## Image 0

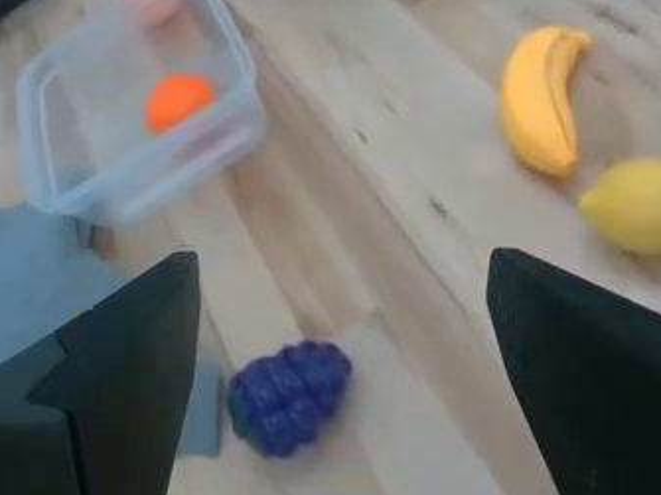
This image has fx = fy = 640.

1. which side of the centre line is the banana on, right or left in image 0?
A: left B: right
B
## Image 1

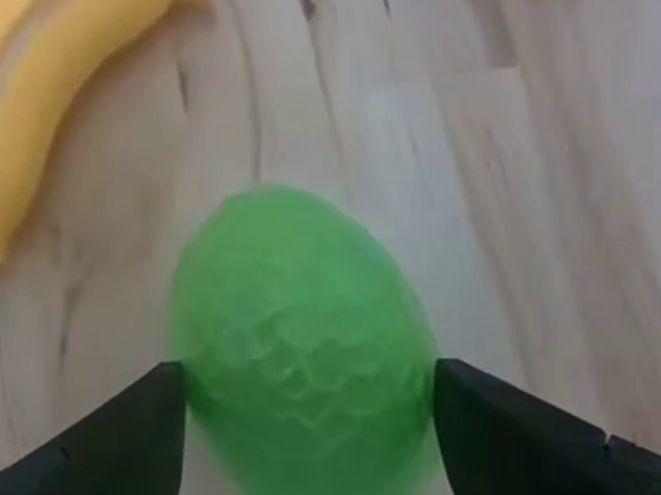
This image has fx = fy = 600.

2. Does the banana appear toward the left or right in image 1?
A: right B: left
B
